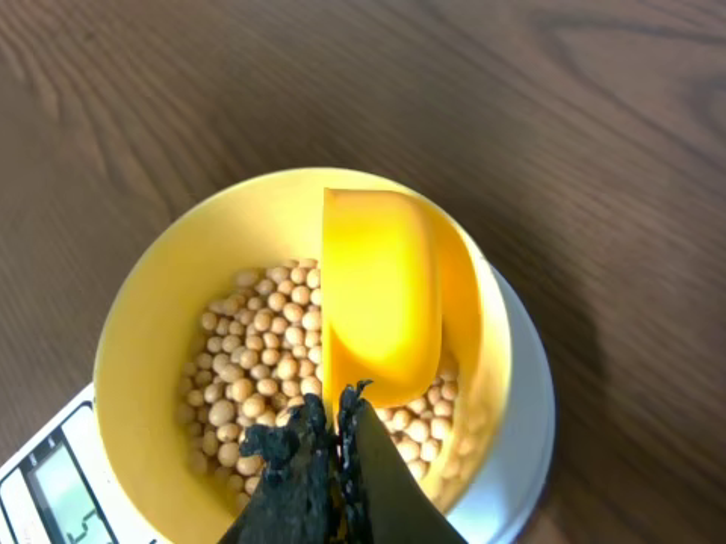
Suppose two grippers wait at opposite side edges of the image. Which one, right or left, has the longer reach to the display?
=> right
If you counted objects on each side of the photo's vertical midline, which side's count, right or left, would leave out the display?
=> right
